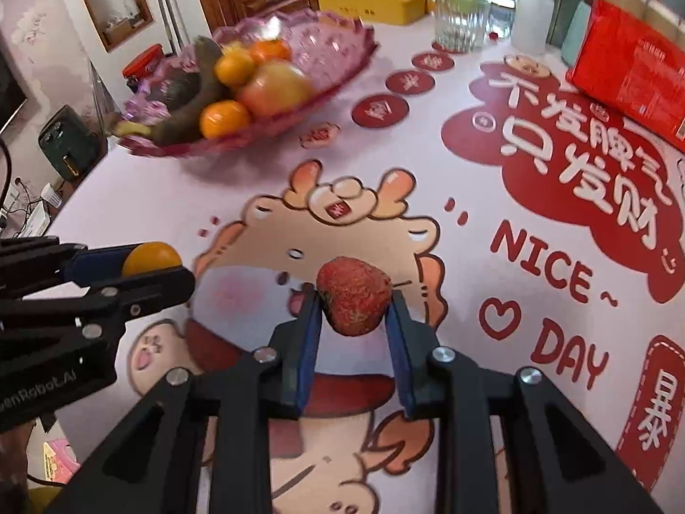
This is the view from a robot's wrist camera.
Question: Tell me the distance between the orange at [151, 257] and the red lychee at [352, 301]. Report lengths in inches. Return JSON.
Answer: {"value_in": 3.9}

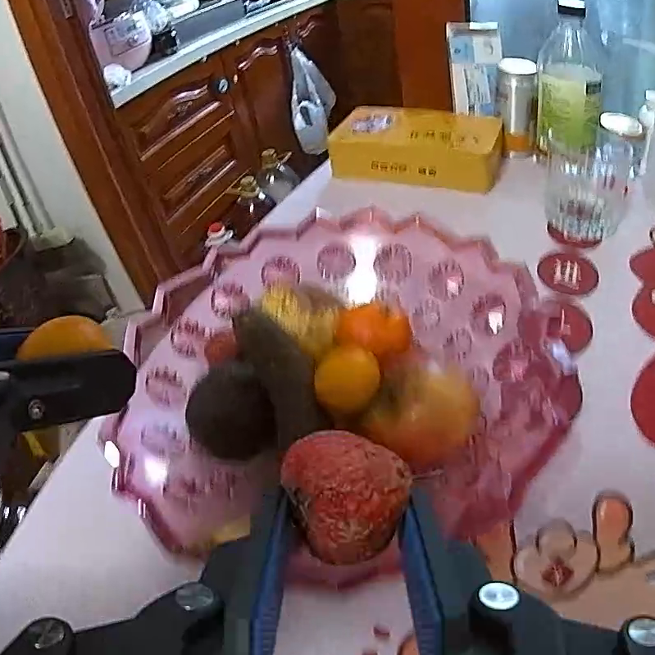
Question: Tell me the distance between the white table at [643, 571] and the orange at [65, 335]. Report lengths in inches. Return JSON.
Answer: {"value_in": 12.0}

